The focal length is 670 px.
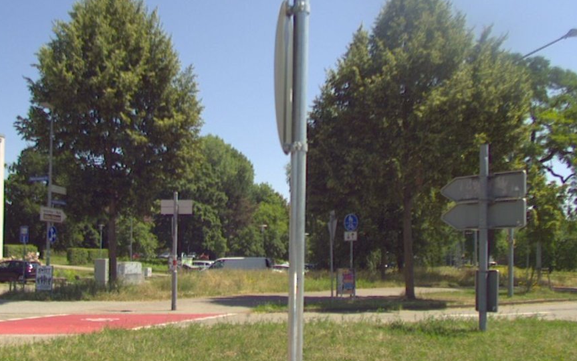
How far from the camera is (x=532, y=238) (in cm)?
3203

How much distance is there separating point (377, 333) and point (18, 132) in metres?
17.6

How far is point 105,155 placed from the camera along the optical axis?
2558 centimetres

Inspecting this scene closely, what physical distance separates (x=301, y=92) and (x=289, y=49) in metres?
0.46

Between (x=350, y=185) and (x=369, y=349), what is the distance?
47.3 feet

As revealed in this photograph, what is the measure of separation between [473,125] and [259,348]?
1918cm

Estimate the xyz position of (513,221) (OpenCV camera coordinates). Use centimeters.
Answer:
(394, 74, 1265)

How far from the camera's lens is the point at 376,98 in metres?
24.1

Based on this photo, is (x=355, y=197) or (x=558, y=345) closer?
(x=558, y=345)

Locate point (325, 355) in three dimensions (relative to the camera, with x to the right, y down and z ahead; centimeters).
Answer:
(47, 226, 892)

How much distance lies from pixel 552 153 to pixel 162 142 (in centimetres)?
2688

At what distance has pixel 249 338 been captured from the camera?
36.3 ft

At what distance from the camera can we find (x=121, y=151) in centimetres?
2414

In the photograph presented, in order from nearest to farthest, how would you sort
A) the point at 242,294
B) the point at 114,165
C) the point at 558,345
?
the point at 558,345 → the point at 114,165 → the point at 242,294

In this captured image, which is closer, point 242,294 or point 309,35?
point 309,35

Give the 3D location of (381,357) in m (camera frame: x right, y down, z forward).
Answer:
(1.20, 2.27, 8.89)

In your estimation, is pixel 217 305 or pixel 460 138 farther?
pixel 460 138

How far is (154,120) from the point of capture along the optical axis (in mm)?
25306

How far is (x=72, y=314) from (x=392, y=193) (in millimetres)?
13766

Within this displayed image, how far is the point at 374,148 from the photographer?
82.9 ft

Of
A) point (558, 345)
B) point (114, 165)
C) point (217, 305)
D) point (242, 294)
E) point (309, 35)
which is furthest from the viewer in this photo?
point (242, 294)

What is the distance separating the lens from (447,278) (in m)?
41.7

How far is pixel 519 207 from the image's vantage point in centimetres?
1260
